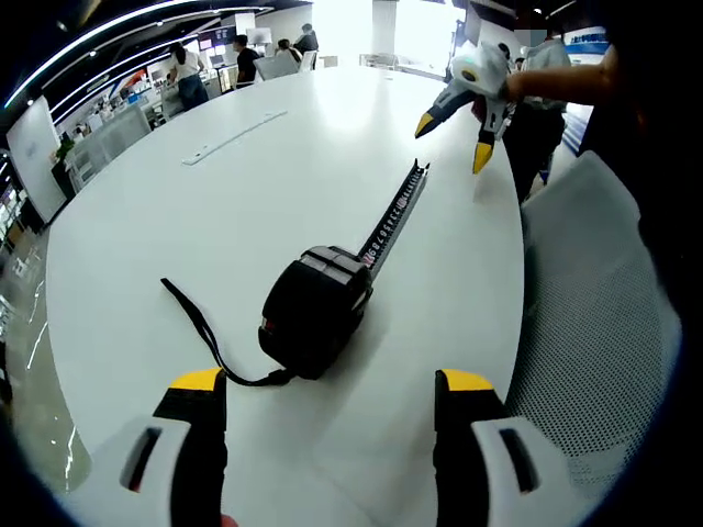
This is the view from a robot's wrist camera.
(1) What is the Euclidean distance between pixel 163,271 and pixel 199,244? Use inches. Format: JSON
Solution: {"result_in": 2.3}
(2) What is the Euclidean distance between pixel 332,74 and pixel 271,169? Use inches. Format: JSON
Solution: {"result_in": 48.0}
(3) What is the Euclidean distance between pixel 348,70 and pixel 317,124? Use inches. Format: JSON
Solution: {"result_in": 49.9}
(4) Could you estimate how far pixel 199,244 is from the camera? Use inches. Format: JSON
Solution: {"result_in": 9.4}
